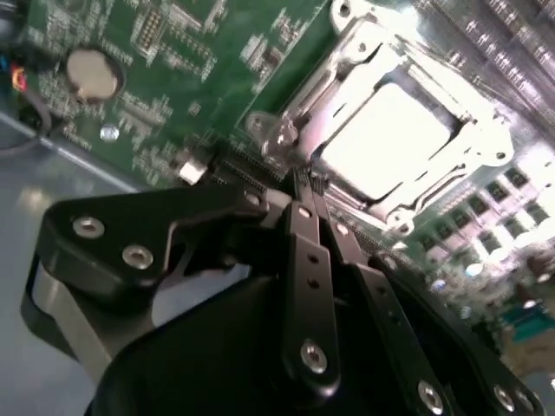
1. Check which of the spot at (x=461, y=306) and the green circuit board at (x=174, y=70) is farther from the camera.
spot at (x=461, y=306)
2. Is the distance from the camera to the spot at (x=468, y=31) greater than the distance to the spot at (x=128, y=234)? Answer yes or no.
Yes.
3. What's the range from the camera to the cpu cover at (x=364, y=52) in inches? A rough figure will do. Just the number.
5
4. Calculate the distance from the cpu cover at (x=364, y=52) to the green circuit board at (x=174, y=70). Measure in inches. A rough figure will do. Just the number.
3
